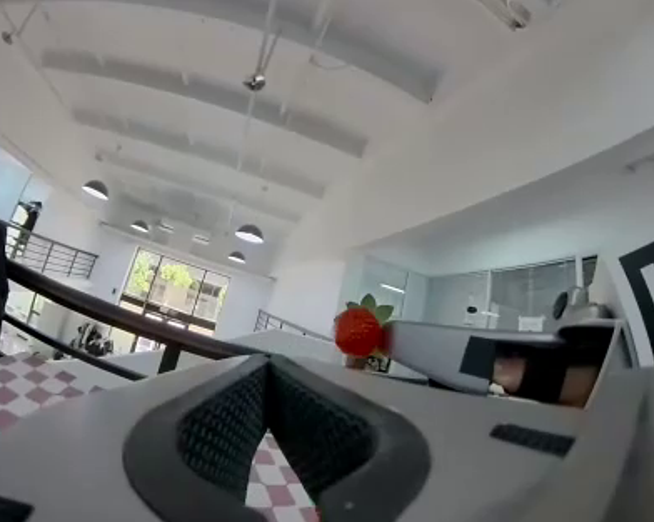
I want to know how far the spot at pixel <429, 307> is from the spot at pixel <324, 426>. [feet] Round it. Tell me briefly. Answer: Best guess: 15 feet.
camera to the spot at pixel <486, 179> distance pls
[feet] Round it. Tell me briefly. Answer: The camera is 6 feet from the spot at pixel <486, 179>.
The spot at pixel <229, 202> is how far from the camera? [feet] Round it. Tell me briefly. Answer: Depth: 17 feet.
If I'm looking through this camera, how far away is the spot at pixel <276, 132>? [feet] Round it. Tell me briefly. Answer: Looks like 11 feet.
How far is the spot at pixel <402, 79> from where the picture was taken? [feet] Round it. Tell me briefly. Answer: The spot at pixel <402, 79> sits about 7 feet away.
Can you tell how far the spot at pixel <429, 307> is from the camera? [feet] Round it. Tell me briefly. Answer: I'd say 14 feet.
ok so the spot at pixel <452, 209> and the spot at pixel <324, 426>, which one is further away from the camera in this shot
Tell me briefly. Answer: The spot at pixel <452, 209> is further away.
